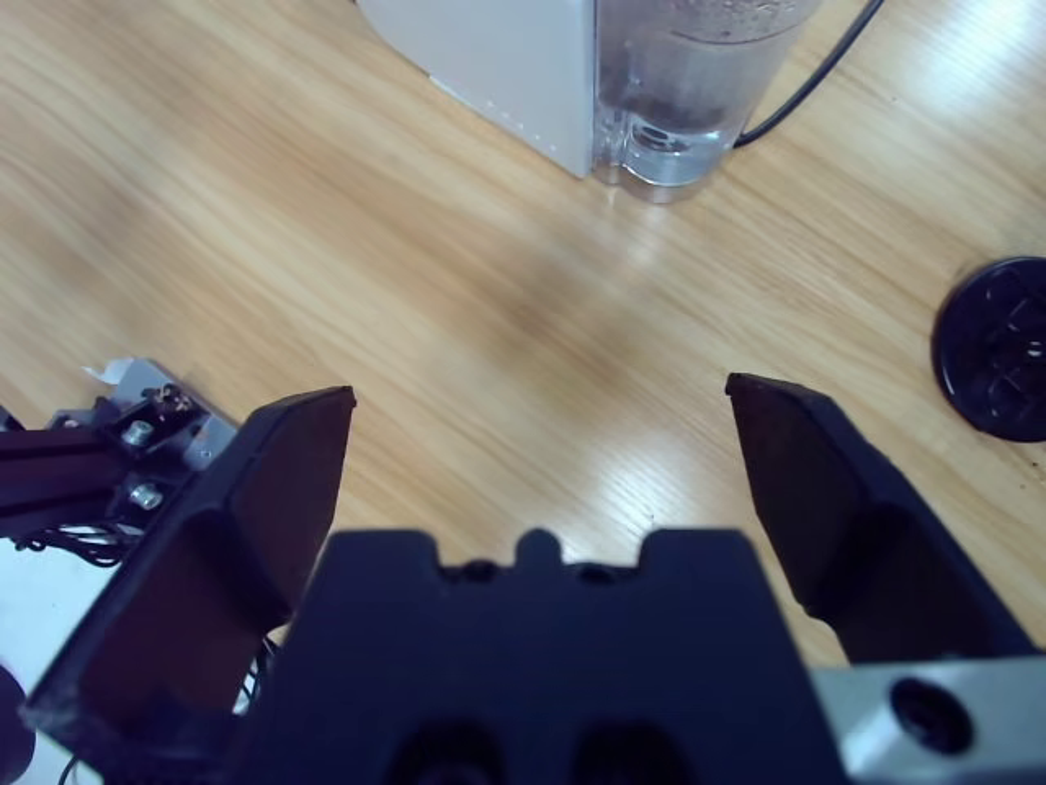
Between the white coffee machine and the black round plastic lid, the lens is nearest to the white coffee machine.
